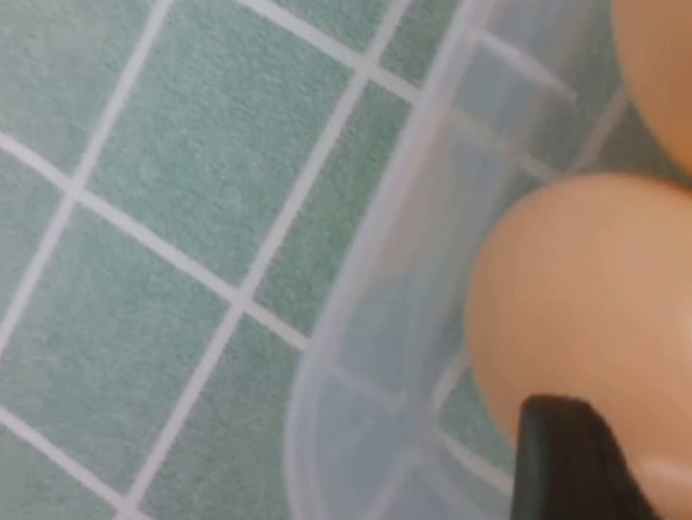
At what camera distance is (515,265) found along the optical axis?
5.04 inches

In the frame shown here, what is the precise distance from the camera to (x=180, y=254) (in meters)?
0.18

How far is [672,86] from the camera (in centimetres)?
12.1

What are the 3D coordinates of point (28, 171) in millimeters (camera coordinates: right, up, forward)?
(-59, 16, 194)

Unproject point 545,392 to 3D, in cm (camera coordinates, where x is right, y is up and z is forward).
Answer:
(2.4, -1.6, 12.3)

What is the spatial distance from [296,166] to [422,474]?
5.6cm

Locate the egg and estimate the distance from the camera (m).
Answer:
(648, 344), 0.117 m

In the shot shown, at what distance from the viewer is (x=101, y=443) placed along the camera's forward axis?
0.19 metres

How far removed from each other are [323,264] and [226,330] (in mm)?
22

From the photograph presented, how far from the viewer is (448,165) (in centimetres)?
16.3

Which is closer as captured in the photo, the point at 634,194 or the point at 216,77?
the point at 634,194

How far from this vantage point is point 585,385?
0.393ft

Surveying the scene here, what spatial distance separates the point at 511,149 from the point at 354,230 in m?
0.03

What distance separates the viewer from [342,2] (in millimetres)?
171

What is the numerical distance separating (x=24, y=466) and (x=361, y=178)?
0.09 metres

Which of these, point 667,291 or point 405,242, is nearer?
point 667,291

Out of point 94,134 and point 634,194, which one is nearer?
point 634,194

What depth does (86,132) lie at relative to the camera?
18.9 cm
